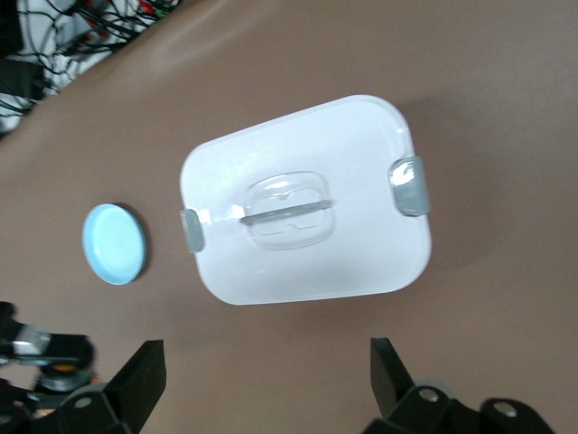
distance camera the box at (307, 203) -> 17.5 inches
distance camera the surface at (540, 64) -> 18.0 inches
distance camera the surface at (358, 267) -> 17.0 inches
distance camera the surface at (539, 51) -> 18.0 inches
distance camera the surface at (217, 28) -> 25.0 inches
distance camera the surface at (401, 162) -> 15.4 inches
